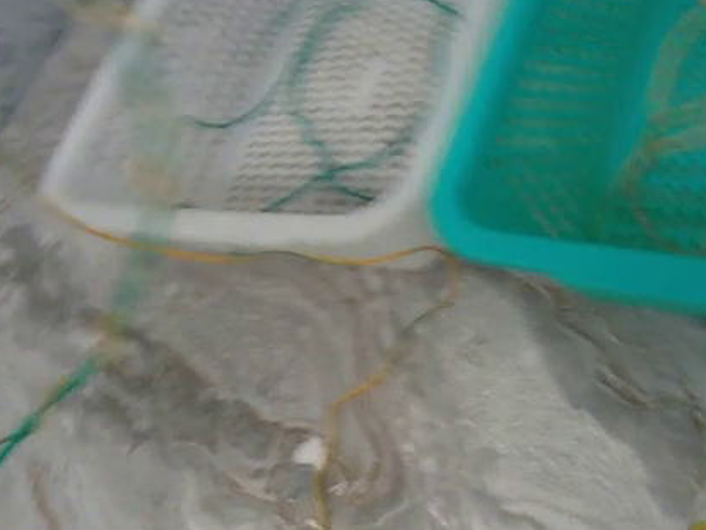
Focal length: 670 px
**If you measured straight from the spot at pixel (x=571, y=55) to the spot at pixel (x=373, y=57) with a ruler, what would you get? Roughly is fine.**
That's roughly 19 cm.

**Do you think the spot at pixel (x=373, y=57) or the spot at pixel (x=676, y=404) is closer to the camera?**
I'd say the spot at pixel (x=676, y=404).

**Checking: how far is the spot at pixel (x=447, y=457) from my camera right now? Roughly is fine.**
32 cm.

